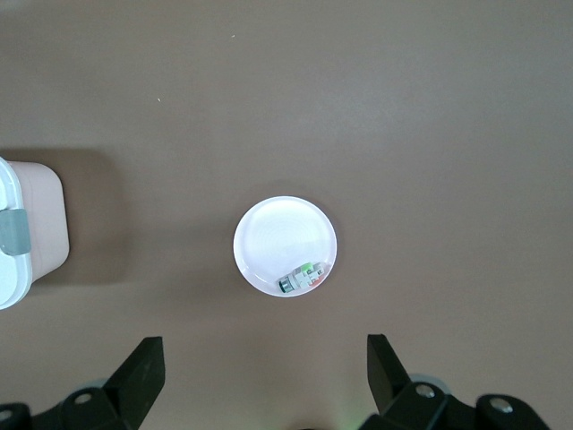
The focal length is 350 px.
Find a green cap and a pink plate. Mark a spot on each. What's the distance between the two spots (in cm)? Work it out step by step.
Green cap: pixel (286, 286), depth: about 61.8 cm
Pink plate: pixel (269, 235), depth: about 63.1 cm
Difference in the image plane: about 9.5 cm
Depth difference = 63.1 - 61.8 = 1.3 cm
Straight-line distance = sqrt(difference in the image plane^2 + depth difference^2) = sqrt(9.5^2 + 1.3^2) = 9.6 cm
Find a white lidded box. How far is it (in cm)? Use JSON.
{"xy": [27, 233], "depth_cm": 49.7}
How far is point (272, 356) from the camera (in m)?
0.670
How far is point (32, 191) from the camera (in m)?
0.527
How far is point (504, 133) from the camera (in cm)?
59.5
